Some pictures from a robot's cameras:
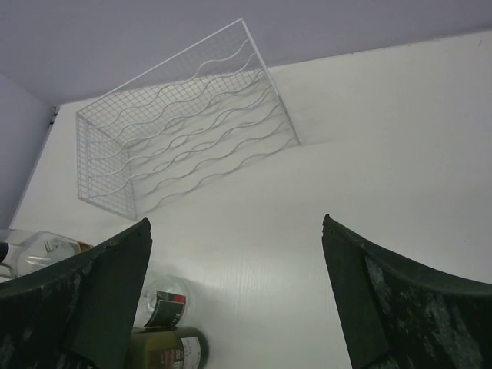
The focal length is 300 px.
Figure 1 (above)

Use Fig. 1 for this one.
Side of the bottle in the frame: left.
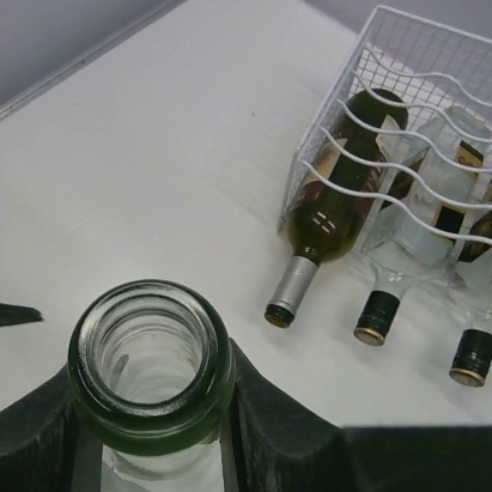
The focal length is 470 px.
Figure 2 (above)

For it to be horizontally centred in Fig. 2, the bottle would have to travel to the left.
